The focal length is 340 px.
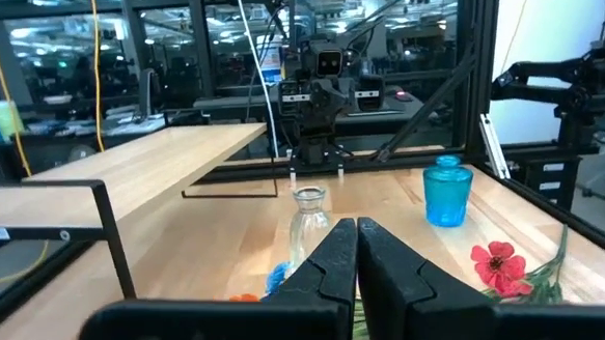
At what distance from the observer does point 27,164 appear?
2024 millimetres

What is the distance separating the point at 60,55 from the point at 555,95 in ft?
13.113

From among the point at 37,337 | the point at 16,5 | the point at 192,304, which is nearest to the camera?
the point at 192,304

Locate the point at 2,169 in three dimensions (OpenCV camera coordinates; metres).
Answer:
(-2.670, -0.003, 3.072)

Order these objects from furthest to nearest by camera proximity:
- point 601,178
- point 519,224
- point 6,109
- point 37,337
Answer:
point 601,178 → point 6,109 → point 519,224 → point 37,337

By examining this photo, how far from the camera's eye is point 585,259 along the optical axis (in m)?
0.388

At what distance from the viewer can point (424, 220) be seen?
0.518 metres

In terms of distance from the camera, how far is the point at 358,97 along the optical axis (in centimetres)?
59.8

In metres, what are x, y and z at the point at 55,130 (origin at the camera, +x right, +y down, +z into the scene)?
(-1.502, -0.242, 2.090)

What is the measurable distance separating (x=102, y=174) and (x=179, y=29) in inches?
123.99

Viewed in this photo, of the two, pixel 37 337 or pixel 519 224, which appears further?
pixel 519 224

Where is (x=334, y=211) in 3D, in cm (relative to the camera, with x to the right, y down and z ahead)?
(5.6, 7.3, 57.8)

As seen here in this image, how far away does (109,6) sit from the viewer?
3.137m

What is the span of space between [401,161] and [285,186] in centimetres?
27.0

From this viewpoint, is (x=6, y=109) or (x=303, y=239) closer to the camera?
(x=303, y=239)

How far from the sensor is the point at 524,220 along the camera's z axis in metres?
0.490

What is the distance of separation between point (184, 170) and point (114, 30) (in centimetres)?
347.6

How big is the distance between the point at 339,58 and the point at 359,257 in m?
0.542

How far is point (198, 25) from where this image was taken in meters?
1.113

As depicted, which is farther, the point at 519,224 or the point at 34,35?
the point at 34,35

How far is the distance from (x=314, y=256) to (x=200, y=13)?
1.197m

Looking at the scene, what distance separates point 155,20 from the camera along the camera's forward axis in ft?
10.202

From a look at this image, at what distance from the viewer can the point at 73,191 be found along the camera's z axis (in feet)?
1.072
